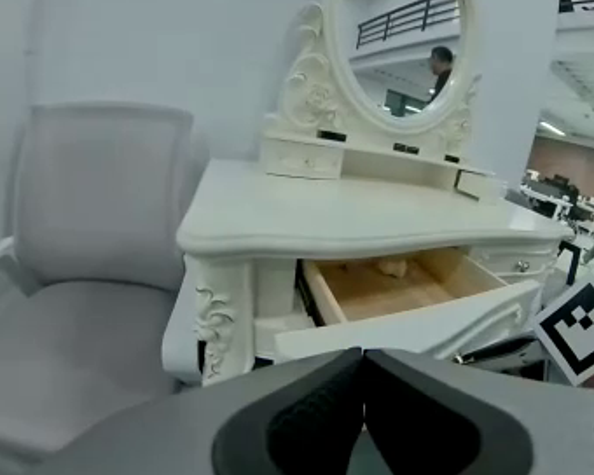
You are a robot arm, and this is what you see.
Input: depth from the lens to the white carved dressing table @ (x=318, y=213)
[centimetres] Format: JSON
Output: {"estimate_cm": 38.6}
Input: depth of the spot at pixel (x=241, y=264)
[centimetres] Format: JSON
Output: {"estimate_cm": 33.1}
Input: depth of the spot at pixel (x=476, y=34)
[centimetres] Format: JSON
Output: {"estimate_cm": 59.4}
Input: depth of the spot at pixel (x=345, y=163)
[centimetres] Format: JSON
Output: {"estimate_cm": 67.1}
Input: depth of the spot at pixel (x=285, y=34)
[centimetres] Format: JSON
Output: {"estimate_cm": 57.7}
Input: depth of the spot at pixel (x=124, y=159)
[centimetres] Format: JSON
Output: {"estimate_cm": 58.6}
